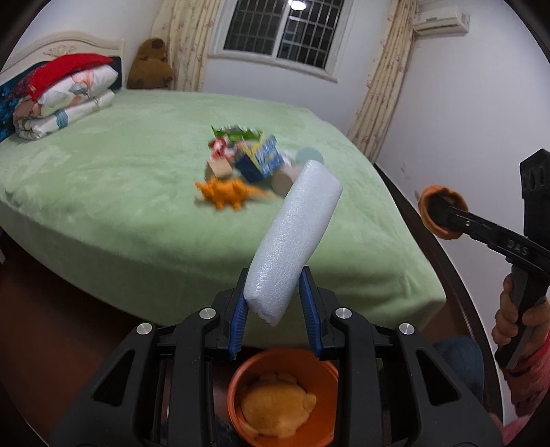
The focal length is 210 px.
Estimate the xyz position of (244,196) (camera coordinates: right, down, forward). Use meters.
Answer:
(-0.048, -0.041, 0.315)

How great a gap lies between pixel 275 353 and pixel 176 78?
2699 mm

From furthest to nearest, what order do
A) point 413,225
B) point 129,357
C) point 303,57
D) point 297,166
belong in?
1. point 303,57
2. point 413,225
3. point 297,166
4. point 129,357

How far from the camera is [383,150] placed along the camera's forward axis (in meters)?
2.248

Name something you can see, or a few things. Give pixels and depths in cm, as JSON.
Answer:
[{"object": "orange bucket", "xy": [241, 375], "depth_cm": 31.5}]

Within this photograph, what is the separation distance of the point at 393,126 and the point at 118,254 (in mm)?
2686

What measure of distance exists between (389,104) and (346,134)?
2.238ft

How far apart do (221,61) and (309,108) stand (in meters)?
1.186

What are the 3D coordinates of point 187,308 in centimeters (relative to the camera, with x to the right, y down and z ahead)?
(-15.2, 14.5, 31.6)

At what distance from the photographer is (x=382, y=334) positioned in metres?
0.068

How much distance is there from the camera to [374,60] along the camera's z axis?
168.4 centimetres

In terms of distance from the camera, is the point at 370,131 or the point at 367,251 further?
the point at 370,131

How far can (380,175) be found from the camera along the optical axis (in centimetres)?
221.8

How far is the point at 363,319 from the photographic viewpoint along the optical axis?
71mm

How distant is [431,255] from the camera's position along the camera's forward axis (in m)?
1.309

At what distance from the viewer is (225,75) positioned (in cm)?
195.3

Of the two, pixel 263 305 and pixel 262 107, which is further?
pixel 262 107

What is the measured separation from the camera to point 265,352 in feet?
1.192
